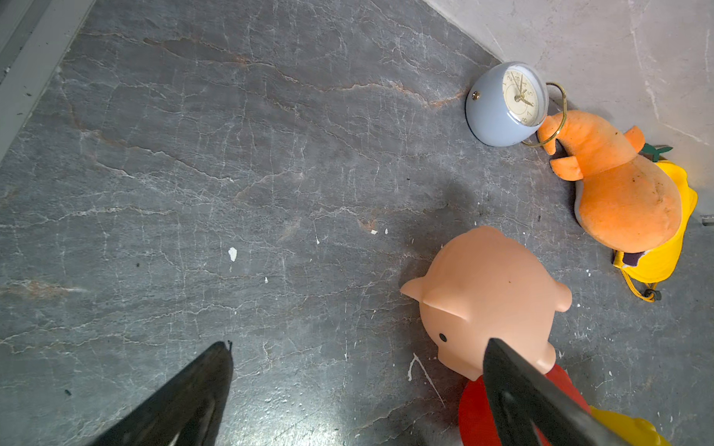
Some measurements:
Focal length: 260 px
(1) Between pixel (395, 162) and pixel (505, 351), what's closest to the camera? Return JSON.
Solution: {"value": "pixel (505, 351)"}
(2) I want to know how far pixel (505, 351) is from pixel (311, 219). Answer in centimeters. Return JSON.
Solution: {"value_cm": 18}
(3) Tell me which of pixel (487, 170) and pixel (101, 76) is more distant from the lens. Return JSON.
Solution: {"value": "pixel (487, 170)"}
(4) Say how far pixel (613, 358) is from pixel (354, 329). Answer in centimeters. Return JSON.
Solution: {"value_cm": 44}
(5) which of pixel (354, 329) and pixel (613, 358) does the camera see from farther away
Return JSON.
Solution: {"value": "pixel (613, 358)"}
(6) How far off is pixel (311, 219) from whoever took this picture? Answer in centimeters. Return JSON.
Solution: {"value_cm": 24}
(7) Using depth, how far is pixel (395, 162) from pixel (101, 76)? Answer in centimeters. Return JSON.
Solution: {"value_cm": 25}
